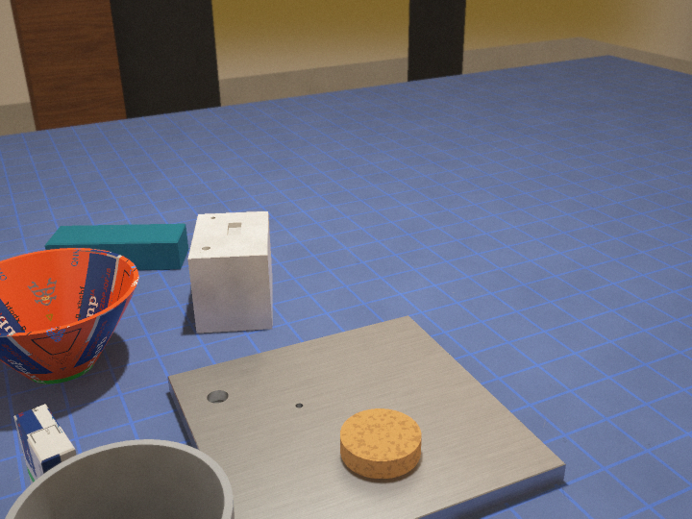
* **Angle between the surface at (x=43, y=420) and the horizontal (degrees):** 0
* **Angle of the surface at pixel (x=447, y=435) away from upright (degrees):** 90
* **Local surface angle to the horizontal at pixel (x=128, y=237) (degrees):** 1
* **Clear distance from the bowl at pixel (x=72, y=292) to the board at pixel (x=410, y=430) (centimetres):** 5
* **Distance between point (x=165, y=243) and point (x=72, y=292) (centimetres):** 11
